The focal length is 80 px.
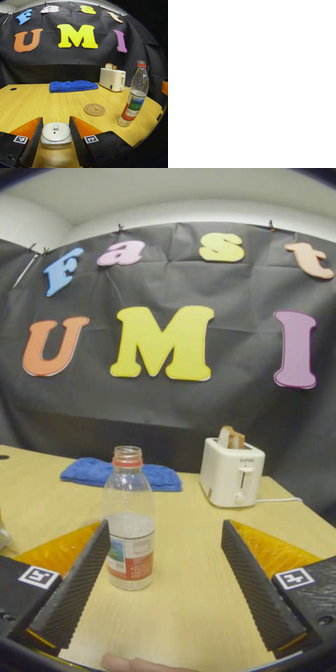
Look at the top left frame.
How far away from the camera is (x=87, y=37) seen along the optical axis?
0.589 meters

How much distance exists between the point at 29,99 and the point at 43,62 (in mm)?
381

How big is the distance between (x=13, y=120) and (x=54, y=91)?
31.3 centimetres

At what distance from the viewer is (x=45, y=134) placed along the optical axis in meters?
0.088

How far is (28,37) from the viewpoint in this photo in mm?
465

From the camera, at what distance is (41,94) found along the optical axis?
38.5cm

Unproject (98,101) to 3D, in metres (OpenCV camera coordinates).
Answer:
(0.075, 0.096, 0.372)

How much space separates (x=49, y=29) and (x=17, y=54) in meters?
0.404

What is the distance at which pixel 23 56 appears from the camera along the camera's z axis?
48.2 centimetres

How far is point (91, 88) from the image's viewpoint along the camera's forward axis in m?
0.551

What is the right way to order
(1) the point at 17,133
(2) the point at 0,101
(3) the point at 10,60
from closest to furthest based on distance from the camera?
(1) the point at 17,133
(2) the point at 0,101
(3) the point at 10,60

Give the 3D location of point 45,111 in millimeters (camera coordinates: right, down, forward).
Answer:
(-134, 118, 242)

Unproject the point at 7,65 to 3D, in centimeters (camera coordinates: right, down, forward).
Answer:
(-67.8, -21.5, 44.4)

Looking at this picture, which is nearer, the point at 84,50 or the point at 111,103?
the point at 111,103

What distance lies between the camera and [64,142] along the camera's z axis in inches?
3.36

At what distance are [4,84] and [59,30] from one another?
805mm

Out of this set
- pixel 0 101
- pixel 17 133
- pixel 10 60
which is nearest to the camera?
pixel 17 133

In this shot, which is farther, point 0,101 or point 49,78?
point 49,78

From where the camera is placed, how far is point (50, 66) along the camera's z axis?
1.860 feet

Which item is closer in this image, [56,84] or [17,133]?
[17,133]

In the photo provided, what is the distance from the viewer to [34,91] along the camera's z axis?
0.420 meters

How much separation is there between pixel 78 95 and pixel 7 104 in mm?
380

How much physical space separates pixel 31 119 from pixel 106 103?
1.043 feet
